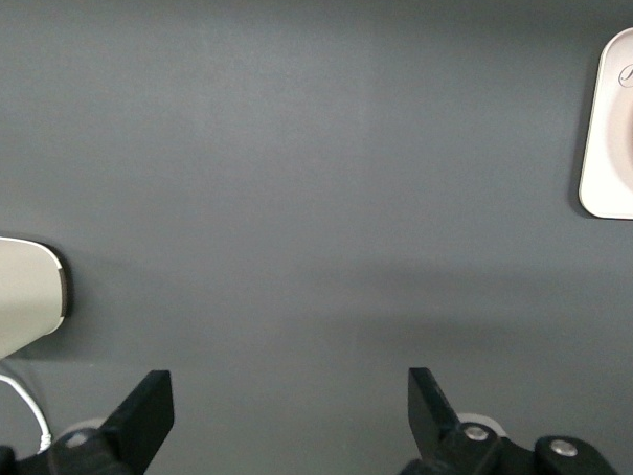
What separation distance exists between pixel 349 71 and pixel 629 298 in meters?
0.472

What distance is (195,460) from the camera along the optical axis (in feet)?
2.000

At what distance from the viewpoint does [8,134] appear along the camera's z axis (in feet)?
1.758

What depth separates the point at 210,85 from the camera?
20.17 inches

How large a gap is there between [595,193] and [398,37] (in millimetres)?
314

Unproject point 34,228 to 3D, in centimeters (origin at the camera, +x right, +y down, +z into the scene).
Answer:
(-39.1, -1.2, 55.7)

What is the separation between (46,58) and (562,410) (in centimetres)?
84.0

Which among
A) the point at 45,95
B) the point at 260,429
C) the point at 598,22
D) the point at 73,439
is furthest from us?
the point at 260,429

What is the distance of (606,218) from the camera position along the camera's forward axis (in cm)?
51.6

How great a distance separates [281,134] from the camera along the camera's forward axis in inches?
20.41

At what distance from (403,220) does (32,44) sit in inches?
20.62

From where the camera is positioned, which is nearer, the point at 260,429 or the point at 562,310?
the point at 562,310

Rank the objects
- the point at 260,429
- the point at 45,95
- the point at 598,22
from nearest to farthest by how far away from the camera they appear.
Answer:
the point at 598,22 → the point at 45,95 → the point at 260,429

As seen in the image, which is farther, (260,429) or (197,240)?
(260,429)

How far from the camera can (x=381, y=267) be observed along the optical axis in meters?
0.542

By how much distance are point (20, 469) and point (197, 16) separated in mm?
522

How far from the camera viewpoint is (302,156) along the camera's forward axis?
52.2cm

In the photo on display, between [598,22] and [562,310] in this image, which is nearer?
[598,22]

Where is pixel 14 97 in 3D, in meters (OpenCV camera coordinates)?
(-0.395, -0.182, 0.527)

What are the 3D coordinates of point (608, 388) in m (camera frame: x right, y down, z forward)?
(0.405, 0.210, 0.555)

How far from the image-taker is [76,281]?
1.864 feet

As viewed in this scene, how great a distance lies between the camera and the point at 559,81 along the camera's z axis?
0.490 metres

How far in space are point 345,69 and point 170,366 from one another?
18.65 inches
